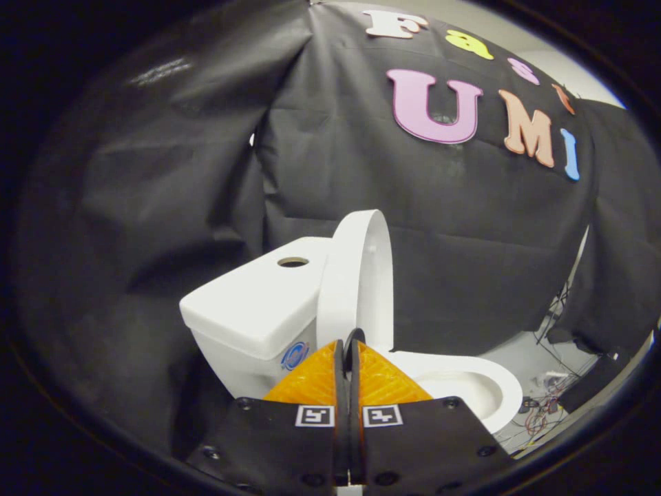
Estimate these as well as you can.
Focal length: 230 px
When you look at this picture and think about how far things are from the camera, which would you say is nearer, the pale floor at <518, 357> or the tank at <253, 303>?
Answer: the tank
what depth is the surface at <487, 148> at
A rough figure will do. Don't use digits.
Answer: fifty-three centimetres
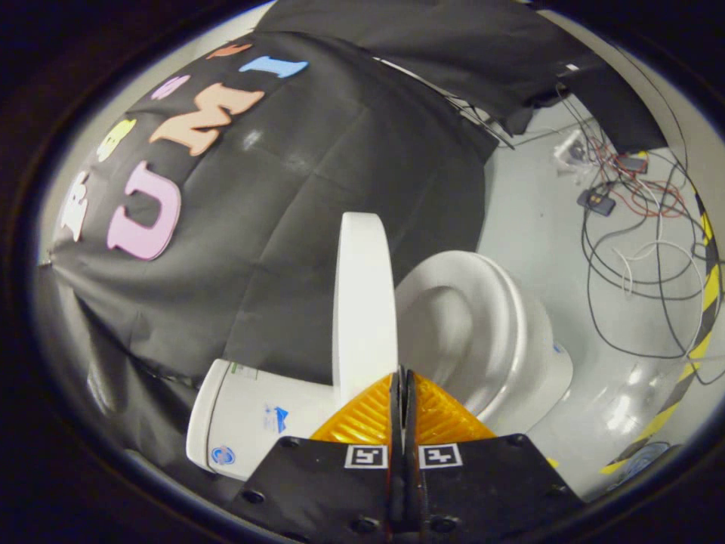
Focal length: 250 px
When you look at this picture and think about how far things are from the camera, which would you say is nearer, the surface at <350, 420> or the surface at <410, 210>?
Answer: the surface at <350, 420>
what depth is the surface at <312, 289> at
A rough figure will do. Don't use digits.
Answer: seventy-one centimetres
